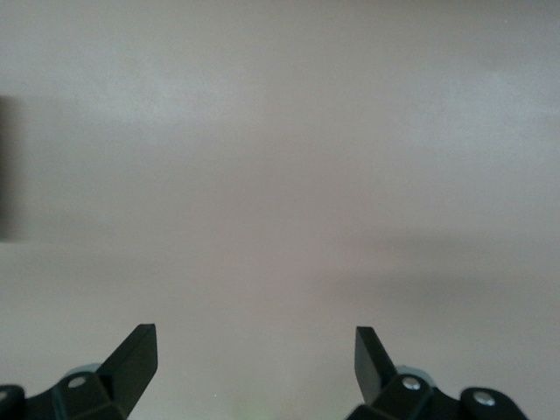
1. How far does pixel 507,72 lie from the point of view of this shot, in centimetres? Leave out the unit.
53.2
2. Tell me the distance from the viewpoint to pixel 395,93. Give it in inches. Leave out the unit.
21.3
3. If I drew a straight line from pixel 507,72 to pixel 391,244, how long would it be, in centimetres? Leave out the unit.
32.9
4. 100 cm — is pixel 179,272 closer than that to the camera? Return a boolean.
True
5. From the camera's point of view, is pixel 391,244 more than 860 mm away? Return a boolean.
False
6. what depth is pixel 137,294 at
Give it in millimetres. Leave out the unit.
614
